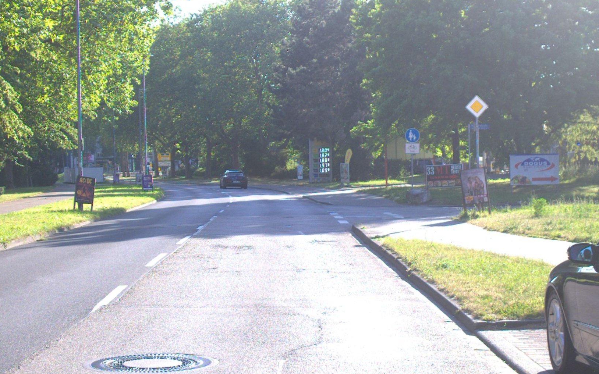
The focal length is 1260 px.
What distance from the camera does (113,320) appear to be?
41.8 feet

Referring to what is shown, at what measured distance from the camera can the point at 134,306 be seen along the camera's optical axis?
45.4 feet

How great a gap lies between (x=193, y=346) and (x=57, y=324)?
86.9 inches

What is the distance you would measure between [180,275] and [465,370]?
8.42 meters

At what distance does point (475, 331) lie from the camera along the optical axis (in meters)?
12.0

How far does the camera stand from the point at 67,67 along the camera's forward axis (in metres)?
54.6

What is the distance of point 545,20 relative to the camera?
5474 centimetres

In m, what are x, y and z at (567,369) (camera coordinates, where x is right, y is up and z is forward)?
(1.90, -1.29, 8.98)

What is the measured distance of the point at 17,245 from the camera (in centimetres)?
2658

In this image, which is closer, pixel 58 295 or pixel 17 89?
pixel 58 295

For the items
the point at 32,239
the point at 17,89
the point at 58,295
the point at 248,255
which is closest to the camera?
the point at 58,295

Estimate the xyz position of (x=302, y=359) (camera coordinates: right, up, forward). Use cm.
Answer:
(3, -138, 1018)

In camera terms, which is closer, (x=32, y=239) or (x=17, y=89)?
(x=32, y=239)

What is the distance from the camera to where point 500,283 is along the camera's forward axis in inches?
599

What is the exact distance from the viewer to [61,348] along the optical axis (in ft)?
34.9

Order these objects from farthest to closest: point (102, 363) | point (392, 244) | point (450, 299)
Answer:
point (392, 244) > point (450, 299) > point (102, 363)

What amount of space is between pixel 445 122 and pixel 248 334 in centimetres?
4712

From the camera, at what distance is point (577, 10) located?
53142 millimetres

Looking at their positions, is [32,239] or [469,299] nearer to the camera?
[469,299]

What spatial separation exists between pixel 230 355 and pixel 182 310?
324cm

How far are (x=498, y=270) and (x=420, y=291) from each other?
1.40 metres

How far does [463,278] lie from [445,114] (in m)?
43.5

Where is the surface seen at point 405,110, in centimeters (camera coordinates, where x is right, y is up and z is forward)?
(490, 352, 5828)
